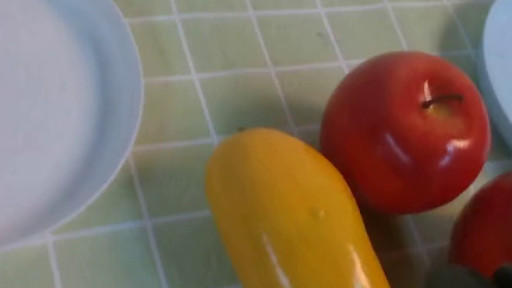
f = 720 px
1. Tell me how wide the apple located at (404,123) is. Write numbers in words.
seventy-nine millimetres
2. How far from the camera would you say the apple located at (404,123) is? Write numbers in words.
three hundred thirty-one millimetres
